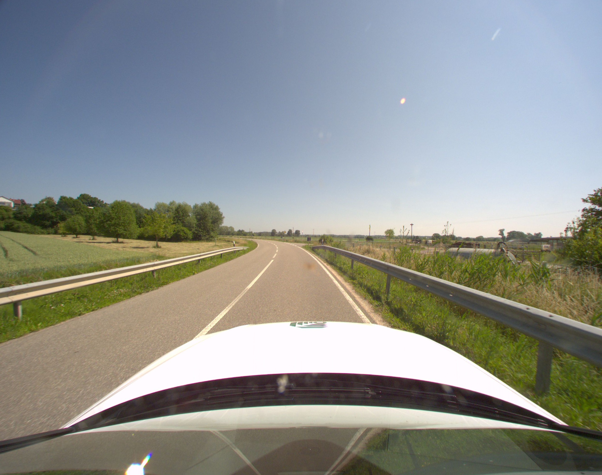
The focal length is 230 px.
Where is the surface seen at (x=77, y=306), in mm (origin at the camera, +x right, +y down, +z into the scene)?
(-5198, 1579, 5134)

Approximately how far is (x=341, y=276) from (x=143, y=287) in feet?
22.0

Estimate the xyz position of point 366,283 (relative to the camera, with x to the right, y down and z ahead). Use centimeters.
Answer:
(193, 147, 711)

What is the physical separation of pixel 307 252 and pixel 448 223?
1144cm

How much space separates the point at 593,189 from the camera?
2473cm

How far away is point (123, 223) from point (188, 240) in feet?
59.5

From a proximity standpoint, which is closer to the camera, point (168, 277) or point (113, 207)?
point (168, 277)

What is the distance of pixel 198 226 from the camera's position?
71.8 metres

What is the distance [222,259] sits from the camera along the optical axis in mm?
15561

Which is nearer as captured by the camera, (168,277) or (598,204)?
(168,277)

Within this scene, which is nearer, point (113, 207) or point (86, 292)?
point (86, 292)

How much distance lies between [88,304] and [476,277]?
9.66 metres

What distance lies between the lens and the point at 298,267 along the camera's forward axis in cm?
1112

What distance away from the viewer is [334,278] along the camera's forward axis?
26.4 ft

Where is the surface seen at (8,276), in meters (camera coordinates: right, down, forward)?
(-13.32, 1.80, 10.12)

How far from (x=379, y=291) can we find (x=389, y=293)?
25cm

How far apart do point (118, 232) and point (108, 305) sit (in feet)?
193

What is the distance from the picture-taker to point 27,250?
22.8m

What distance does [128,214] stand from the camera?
5448cm

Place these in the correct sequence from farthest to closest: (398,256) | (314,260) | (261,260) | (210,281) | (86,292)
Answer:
(261,260) > (314,260) > (398,256) > (210,281) > (86,292)

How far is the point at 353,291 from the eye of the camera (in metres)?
6.29

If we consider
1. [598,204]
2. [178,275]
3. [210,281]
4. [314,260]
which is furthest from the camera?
[598,204]

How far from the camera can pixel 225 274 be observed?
9572 millimetres
